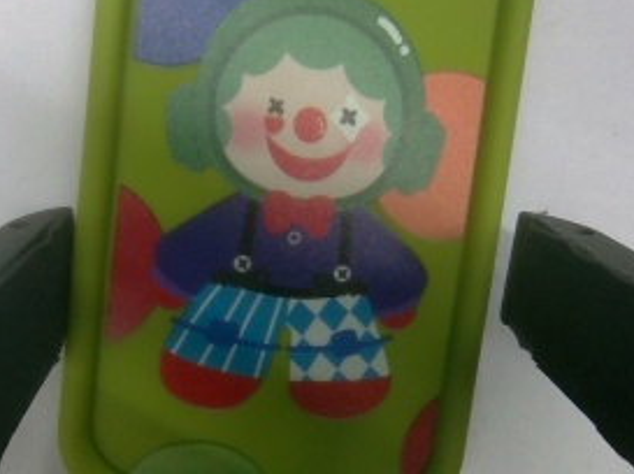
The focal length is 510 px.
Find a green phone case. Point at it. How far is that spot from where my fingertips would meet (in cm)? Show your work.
Where the fingertips would meet: at (283, 224), depth ~ 11.2 cm
Green phone case: at (310, 40), depth ~ 9.1 cm
Ahead = object depth - fingertip depth = 9.1 - 11.2 = -2.1 cm
Right of the fingertips ~ 0.3 cm
Down from the fingertips ~ -3.4 cm
Distance = sqrt(ahead**2 + right**2 + down**2) = sqrt((-2.1)**2 + 0.3**2 + (-3.4)**2) = 4.0 cm
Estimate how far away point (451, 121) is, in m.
0.09
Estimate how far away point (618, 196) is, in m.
0.11
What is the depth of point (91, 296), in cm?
8.2
